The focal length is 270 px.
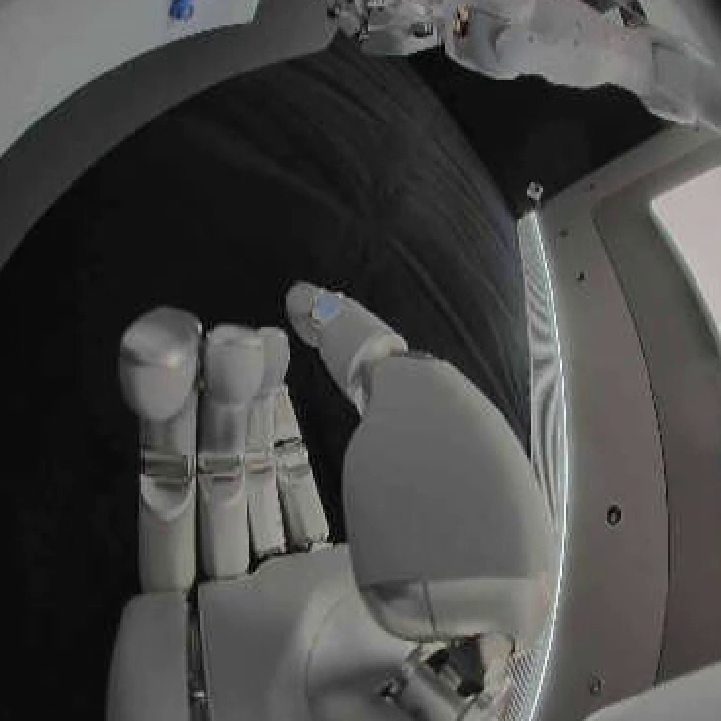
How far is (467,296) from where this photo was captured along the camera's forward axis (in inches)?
46.52

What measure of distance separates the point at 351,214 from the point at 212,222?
0.462 m

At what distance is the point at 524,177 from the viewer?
215.8 cm

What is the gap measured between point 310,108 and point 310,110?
1.3 cm

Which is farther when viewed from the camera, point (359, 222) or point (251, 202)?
point (359, 222)

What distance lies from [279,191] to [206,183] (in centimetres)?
21.0

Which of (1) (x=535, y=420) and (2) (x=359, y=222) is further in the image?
(1) (x=535, y=420)

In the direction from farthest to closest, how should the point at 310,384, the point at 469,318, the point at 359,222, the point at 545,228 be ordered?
the point at 545,228, the point at 469,318, the point at 359,222, the point at 310,384

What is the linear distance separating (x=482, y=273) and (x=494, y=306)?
6.30 inches

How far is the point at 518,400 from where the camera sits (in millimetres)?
1274

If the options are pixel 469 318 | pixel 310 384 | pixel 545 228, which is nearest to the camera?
pixel 310 384

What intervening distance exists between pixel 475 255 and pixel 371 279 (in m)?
0.857

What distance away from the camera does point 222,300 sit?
0.508m

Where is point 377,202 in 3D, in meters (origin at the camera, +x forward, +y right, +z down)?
(0.944, 0.070, -0.479)

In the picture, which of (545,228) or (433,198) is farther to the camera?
(545,228)

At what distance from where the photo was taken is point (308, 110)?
2.809 feet

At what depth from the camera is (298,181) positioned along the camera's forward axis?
738 mm

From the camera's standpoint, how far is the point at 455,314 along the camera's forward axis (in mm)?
1079

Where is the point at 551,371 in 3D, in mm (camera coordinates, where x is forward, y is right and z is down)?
(1438, 1212, 25)

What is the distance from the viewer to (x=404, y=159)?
1.184 meters

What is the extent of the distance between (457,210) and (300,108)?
95.4cm

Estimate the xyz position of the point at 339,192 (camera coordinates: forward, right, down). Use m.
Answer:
(0.836, -0.061, -0.458)

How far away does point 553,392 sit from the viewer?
4.561 ft
